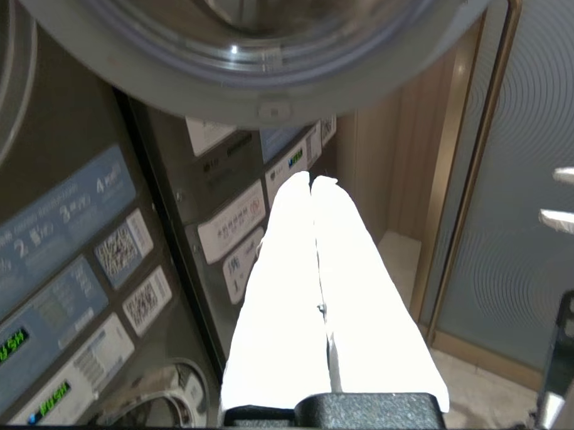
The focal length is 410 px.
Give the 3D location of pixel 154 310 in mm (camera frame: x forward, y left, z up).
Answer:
(764, 249, -179)

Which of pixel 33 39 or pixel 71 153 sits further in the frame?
pixel 71 153

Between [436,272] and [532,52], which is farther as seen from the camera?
[436,272]

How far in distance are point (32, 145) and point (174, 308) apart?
450 mm

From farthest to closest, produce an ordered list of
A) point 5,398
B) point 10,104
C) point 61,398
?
1. point 61,398
2. point 5,398
3. point 10,104

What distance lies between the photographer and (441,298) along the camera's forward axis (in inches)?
54.61

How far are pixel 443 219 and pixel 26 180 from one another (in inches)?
42.01

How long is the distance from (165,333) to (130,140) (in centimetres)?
39.6

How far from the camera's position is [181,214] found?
2.536 ft

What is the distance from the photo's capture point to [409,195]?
1.94 meters

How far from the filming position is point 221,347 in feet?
3.45

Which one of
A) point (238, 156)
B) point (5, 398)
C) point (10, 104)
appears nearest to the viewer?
point (10, 104)

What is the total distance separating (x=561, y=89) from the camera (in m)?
0.86

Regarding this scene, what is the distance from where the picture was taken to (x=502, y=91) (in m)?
0.93

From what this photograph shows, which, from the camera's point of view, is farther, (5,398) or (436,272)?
(436,272)

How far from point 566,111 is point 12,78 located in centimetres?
99.5

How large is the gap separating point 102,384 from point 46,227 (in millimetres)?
307

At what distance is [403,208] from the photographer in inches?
79.31

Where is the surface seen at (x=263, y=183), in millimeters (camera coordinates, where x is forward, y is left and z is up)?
(938, 54, 72)

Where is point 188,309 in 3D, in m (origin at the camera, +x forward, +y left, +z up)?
(0.890, 0.216, -0.207)

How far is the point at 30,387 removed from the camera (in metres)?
0.54

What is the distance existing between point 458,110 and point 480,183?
0.675 ft

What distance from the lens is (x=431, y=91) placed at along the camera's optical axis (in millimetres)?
1575
